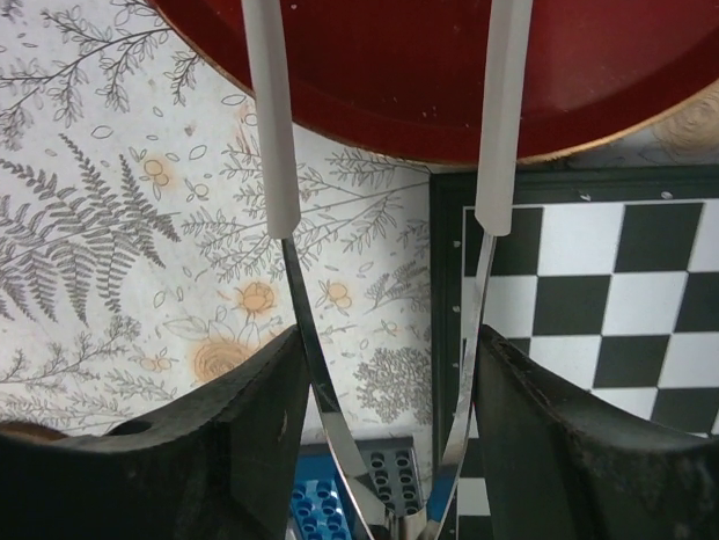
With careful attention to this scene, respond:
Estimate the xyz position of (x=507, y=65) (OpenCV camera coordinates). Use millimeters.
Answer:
(33, -45, 109)

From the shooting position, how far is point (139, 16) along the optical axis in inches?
8.52

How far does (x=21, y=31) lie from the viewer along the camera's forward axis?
0.224 m

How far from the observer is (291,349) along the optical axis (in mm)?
124

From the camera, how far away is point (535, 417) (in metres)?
0.079

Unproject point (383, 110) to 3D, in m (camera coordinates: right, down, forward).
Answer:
(0.011, -0.070, 0.220)

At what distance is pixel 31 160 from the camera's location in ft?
0.828

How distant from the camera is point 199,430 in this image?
74mm

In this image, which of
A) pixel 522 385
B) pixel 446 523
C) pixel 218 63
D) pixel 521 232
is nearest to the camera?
pixel 522 385

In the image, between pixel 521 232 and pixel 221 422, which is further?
pixel 521 232

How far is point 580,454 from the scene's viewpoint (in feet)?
0.195

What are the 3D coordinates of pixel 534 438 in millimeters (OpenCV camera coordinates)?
(28, 27, 78)

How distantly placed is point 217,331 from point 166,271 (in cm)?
4.4

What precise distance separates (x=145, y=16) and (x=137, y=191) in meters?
0.081

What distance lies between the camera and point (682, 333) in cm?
24.1

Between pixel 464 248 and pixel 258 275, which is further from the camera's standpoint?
pixel 258 275

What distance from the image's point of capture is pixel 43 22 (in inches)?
8.71

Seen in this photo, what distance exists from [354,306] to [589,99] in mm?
153

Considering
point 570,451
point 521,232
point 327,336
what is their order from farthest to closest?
point 327,336 → point 521,232 → point 570,451

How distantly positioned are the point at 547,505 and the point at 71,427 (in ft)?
1.153

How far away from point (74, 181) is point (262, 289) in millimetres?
105

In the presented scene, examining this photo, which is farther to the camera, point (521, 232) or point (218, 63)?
point (521, 232)

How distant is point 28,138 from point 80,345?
0.402ft
